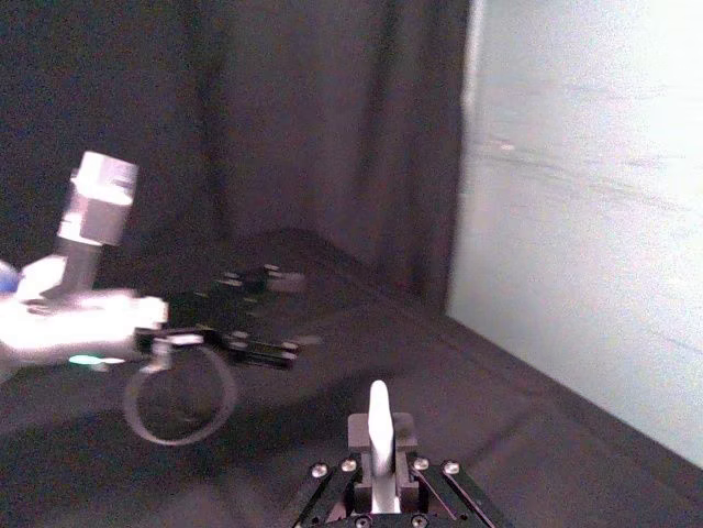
- What distance is the spot at (257, 178) from the camera at, in centimetres? A rough figure will do. Answer in a sentence.
- It's roughly 81 centimeters from the lens.
- Compute the depth of the spot at (220, 462) in camera coordinates. Give it in centimetres. A rough figure will do. Tell me briefly.
- Close to 38 centimeters.
- Say which is nearer to the lens: the spot at (477, 41) or the spot at (246, 295). Tell me briefly.
- the spot at (246, 295)
- how much further is the spot at (422, 437) than the spot at (82, 360) from the cam
Give it in centimetres. A rough figure will do. Answer in a sentence.
- The gap is 7 centimeters.
- In three-dimensional space, how far apart are the spot at (220, 462) and the spot at (257, 178), in centimetres? A rough figure will do. Tell me briefly.
- Straight line: 55 centimeters.
- What's the depth to the spot at (95, 460), in centimetres? A rough figure will do. Tell me briefly.
- Depth: 38 centimeters.
